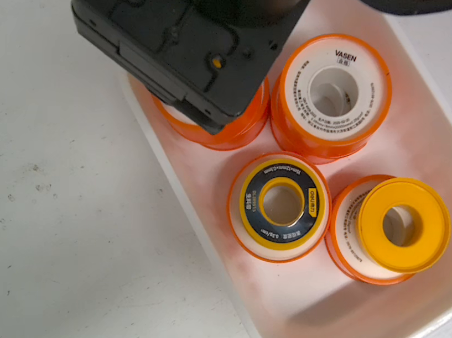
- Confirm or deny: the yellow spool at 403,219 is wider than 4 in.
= No.
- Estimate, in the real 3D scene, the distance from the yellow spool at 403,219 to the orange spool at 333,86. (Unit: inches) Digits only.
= 3.7
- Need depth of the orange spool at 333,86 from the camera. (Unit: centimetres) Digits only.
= 24.8
